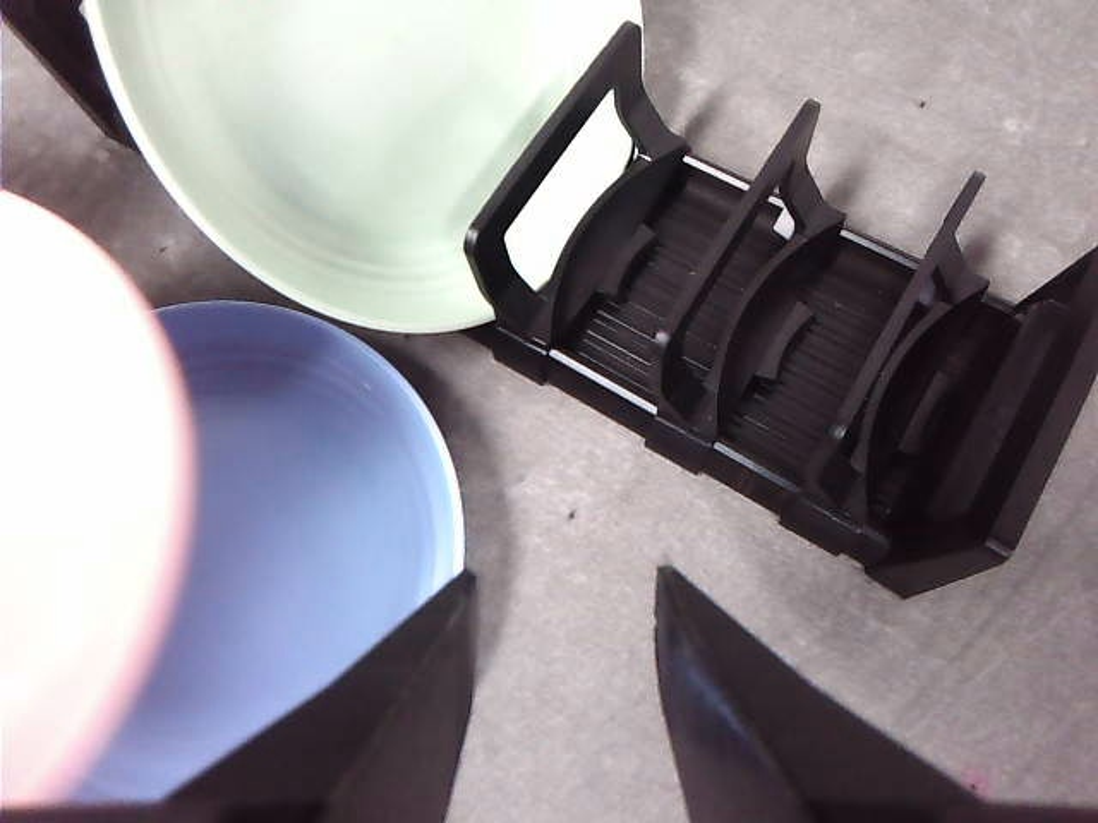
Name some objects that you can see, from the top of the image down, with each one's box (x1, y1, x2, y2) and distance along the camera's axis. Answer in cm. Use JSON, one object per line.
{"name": "light green plate", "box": [84, 0, 640, 333], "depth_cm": 26.9}
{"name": "black plastic part", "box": [0, 0, 136, 147], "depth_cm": 30.2}
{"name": "black plastic part", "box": [467, 24, 1098, 597], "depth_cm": 28.1}
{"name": "pale pink plate", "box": [0, 192, 194, 804], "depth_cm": 21.8}
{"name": "blue plate", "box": [75, 302, 463, 801], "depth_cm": 29.7}

